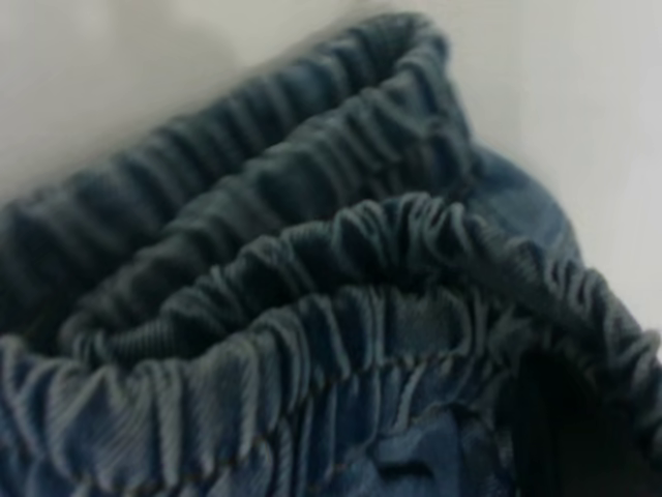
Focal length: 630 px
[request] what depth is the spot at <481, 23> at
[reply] 5.3 inches
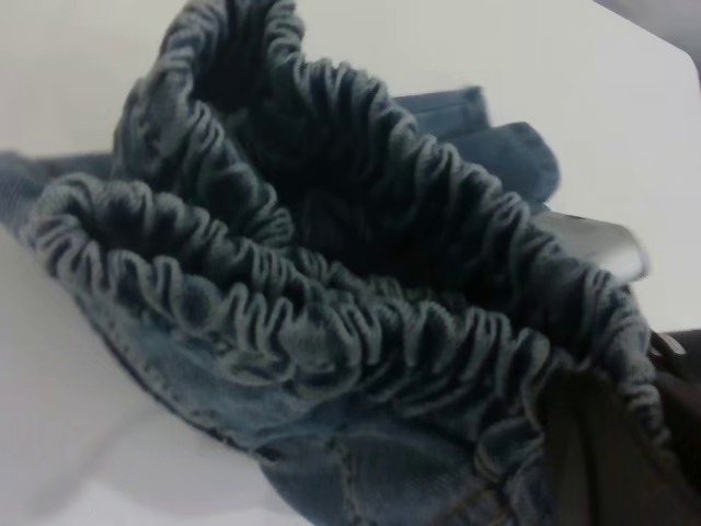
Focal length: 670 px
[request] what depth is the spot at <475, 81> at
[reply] 16.4 inches
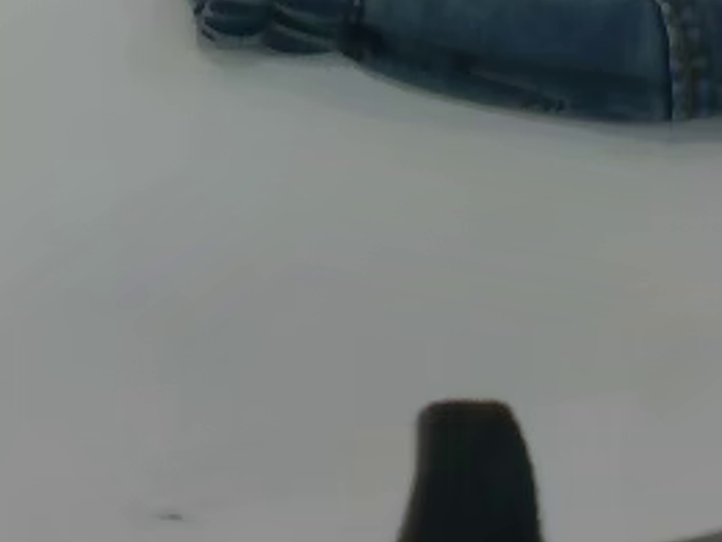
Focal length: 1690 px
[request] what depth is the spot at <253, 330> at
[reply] 16.6 inches
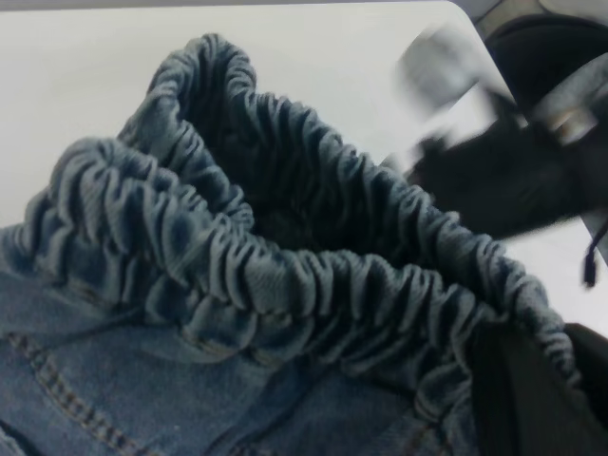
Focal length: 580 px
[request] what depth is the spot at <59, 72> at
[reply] 14.8 inches
